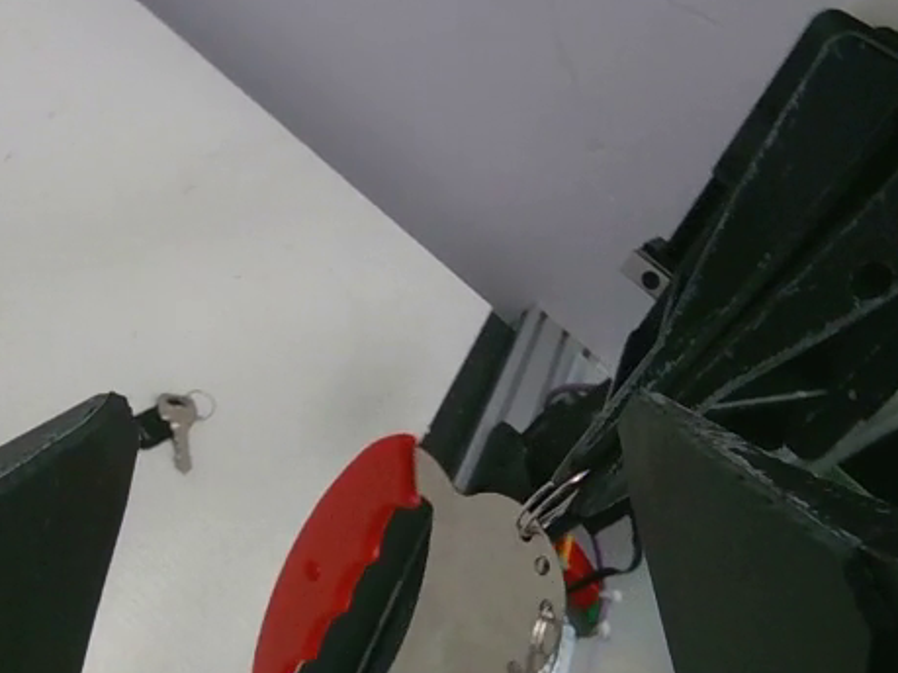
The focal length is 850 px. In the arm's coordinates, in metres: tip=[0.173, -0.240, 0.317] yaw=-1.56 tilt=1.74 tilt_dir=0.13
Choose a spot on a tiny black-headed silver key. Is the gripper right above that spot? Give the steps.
Tiny black-headed silver key: pixel (175, 407)
Going straight down, the gripper lands: below the image
Error right in the image: about 0.036 m
Error up in the image: about 0.257 m
Image right, in the arm's axes = (cos(yaw), sin(yaw)) = (cos(-1.56), sin(-1.56)) = (0.011, -1.000)
Image up, in the arm's axes = (-sin(yaw), cos(yaw)) = (1.000, 0.011)
Move = error right * image right + error up * image up = 0.036 * (0.011, -1.000) + 0.257 * (1.000, 0.011) = (0.257, -0.033) m
Target = tip + move = (0.173, -0.240) + (0.257, -0.033) = (0.430, -0.273) m
Length of the move = sqrt(0.257^2 + (-0.033)^2) = 0.259 m
Lined up (within 0.02 m)? 0.259 >= 0.02, so no
